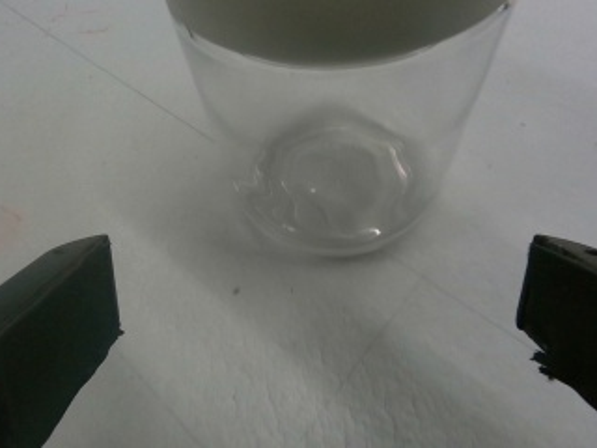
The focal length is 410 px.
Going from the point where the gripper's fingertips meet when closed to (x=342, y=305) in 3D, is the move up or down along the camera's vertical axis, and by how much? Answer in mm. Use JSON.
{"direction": "down", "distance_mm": 23}

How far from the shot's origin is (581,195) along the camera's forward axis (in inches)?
6.39

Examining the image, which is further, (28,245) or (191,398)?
(28,245)

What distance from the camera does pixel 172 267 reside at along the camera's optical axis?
0.522 ft

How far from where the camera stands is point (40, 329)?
0.06 meters

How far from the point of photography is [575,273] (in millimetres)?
77

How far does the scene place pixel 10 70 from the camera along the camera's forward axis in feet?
0.77

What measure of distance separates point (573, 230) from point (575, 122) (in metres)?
0.06

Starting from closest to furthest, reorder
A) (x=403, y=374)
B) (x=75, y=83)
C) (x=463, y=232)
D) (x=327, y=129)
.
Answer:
(x=403, y=374), (x=463, y=232), (x=327, y=129), (x=75, y=83)

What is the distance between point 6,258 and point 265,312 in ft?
0.38

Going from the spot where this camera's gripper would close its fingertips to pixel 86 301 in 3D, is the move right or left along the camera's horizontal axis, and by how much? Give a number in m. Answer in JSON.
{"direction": "left", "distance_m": 0.043}

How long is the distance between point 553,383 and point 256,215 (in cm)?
11.7

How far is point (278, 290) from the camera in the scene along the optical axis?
0.15 metres

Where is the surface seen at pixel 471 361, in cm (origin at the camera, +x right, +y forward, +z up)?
(5.6, 13.4, -4.5)

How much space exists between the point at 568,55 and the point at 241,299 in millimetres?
197

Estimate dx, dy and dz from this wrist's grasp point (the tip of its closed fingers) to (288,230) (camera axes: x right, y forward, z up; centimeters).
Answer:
(-0.8, 5.1, 0.4)

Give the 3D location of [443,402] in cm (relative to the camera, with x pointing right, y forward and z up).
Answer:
(4.5, 12.8, -5.6)

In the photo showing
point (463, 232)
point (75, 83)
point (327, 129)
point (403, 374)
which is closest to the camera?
point (403, 374)

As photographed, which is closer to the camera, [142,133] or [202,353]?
[202,353]

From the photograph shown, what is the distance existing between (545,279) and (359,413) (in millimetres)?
73

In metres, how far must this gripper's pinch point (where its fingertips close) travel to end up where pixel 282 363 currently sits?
0.05

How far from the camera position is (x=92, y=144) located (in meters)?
0.20

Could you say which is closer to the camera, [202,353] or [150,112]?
[202,353]

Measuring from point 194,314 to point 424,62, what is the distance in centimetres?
16.6

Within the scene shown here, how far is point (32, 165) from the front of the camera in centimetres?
19.3

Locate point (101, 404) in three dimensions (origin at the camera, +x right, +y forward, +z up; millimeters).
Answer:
(-67, 134, -61)

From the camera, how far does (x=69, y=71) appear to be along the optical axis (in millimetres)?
229
